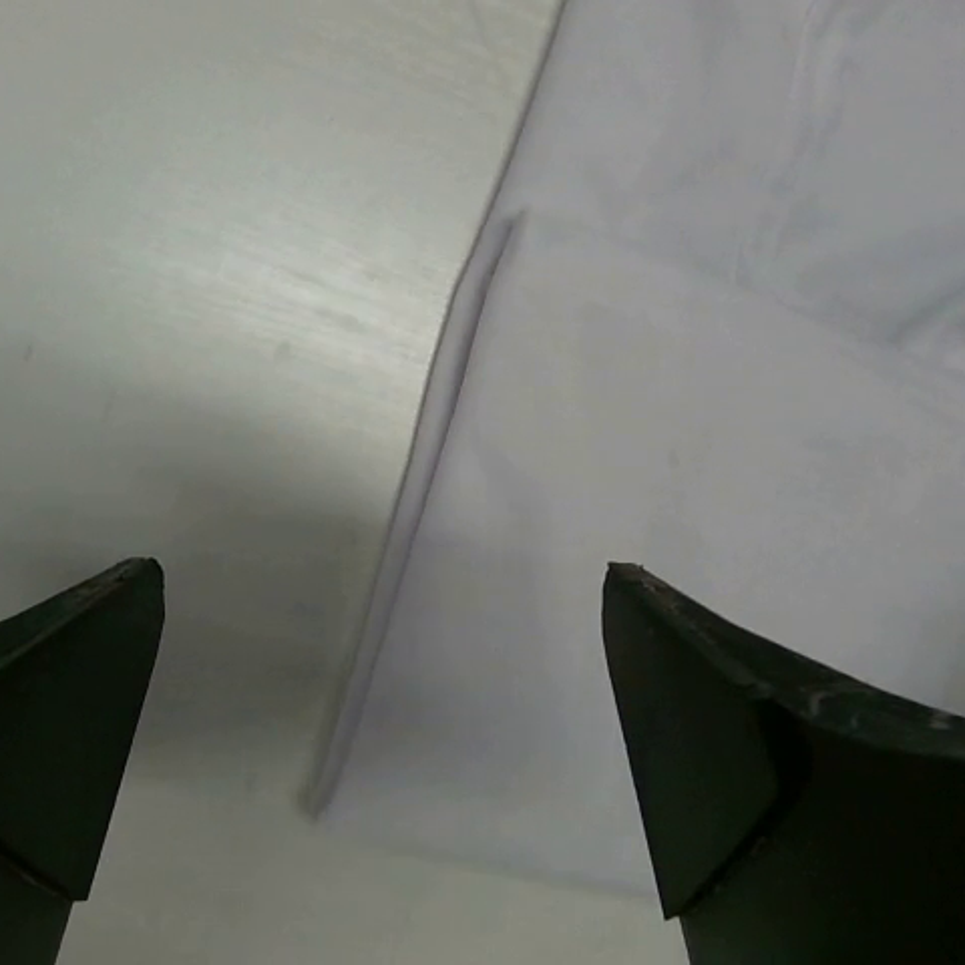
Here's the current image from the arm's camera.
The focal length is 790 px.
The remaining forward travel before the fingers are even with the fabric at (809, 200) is 153 millimeters.
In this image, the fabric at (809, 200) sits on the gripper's right.
